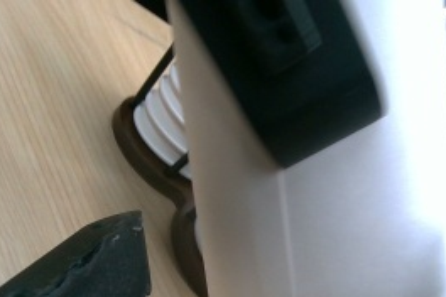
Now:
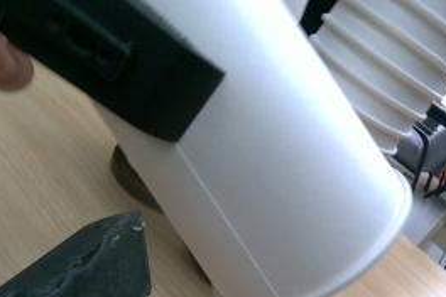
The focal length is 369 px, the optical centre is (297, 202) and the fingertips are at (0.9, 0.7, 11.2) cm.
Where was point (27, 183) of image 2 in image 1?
[19, 108]
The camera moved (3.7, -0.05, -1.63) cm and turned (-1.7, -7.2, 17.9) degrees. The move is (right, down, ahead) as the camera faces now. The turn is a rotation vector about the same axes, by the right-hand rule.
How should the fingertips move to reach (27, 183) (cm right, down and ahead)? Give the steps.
In image 1: (19, 108)
Lens distortion: small
With the camera's turn undone = (19, 108) rotated by (1.7, 7.2, -17.9) degrees = (69, 181)
Disparity in x = 69 - 27 = 42 px
Pixels from centre = 69 - 297 = -228 px
Depth = (focal length * move right - pixels from centre * move ahead) / disparity = (369 * 3.7 - (-228) * (-1.63)) / 42 = (1365.3 - 371.64) / 42 = 993.66 / 42 = 23.7 cm
Right of the camera ≈ -17.5 cm
Down from the camera ≈ -1.2 cm
Offset = (right, down, depth) - fingertips = (-17.5, -1.2, 23.7) - (0.9, 0.7, 11.2) = (-18.4, -1.9, 12.5) cm
Would closing now pinch that exact spot? no
